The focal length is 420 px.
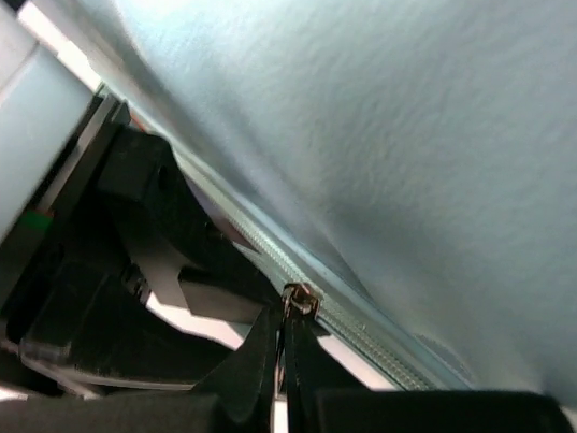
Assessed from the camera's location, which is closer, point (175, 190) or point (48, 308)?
point (48, 308)

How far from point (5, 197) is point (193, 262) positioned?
6.1 centimetres

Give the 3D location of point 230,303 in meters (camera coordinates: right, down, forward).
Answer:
(-0.021, 0.032, 0.153)

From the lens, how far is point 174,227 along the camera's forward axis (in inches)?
5.29

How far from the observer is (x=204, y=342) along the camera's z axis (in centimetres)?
13.2

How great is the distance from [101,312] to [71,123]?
0.157 feet

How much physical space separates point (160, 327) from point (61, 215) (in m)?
0.041

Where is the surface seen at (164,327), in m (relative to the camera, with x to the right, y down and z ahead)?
(-0.036, 0.033, 0.124)

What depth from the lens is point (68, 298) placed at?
3.65 inches

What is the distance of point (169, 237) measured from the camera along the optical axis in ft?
0.435

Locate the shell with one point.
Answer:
(424,127)

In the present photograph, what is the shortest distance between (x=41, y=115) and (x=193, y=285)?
7.5 cm

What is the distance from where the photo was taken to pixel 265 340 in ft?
0.298

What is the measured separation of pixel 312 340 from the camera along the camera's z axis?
9.2 centimetres

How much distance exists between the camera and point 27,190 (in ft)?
0.319

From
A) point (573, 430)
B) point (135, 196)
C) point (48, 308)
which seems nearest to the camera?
point (573, 430)

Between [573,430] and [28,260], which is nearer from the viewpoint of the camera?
[573,430]

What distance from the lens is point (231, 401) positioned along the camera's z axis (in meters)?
0.040
